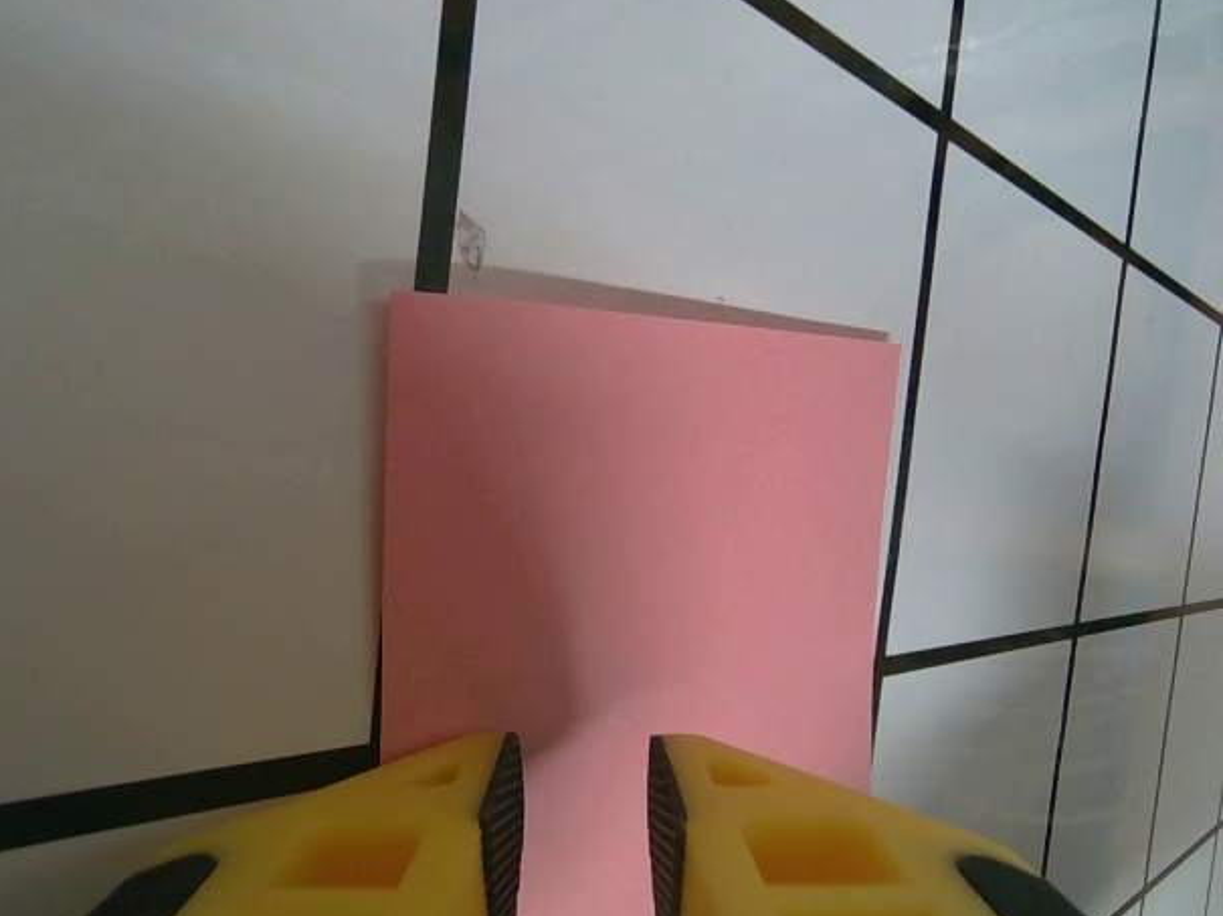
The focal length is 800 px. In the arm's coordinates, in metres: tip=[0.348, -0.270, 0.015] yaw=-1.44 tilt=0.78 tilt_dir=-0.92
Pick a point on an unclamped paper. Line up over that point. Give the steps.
Unclamped paper: at (637, 536)
Where the gripper would land: (546, 748)
Gap right in the image ≈ 0.015 m
Gap up in the image ≈ 0.024 m
Image right, in the arm's axes = (cos(yaw), sin(yaw)) = (cos(-1.44), sin(-1.44)) = (0.130, -0.991)
Image up, in the arm's axes = (-sin(yaw), cos(yaw)) = (0.991, 0.130)
Move = gap right × image right + gap up × image up = 0.015 × (0.130, -0.991) + 0.024 × (0.991, 0.130) = (0.026, -0.012) m
Goal = tip + move = (0.348, -0.270) + (0.026, -0.012) = (0.374, -0.282) m
Distance to move = √(0.026² + (-0.012)²) = 0.029 m
Lined up before the move (within 0.02 m)? 0.029 ≥ 0.02, so no
